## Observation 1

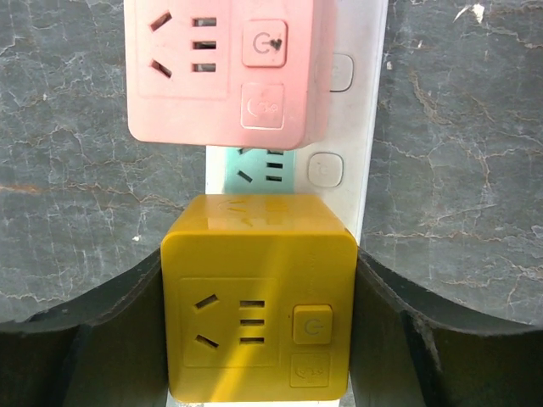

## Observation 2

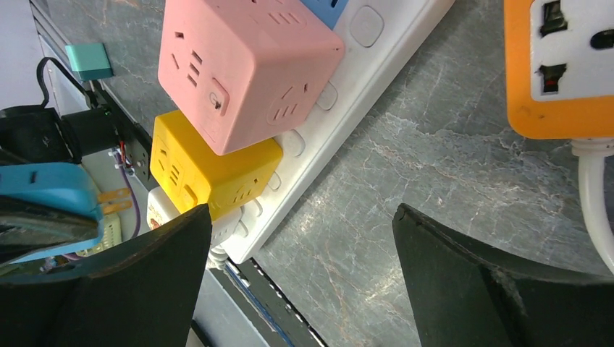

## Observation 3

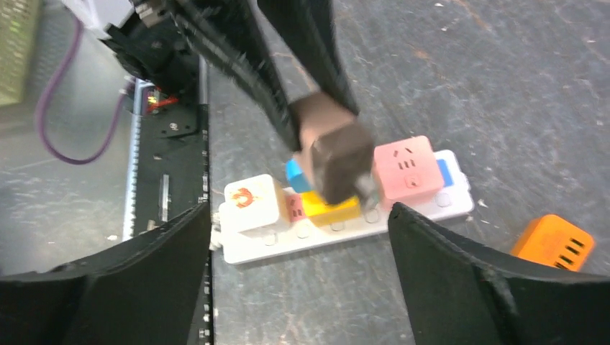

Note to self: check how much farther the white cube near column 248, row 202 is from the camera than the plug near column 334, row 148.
20.4 centimeters.
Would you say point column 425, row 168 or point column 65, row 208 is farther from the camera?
Point column 65, row 208.
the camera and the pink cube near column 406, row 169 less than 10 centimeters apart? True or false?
False.
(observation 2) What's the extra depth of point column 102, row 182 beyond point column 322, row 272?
41.6 centimeters.
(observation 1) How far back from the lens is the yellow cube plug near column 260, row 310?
11.0 centimeters.
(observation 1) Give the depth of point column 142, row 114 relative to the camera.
11.7 centimeters.
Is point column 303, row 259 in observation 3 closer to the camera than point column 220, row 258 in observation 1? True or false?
False.
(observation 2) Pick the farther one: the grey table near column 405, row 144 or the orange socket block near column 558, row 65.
The grey table.
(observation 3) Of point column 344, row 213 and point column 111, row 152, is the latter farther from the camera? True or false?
True.
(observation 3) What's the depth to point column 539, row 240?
32.7 centimeters.
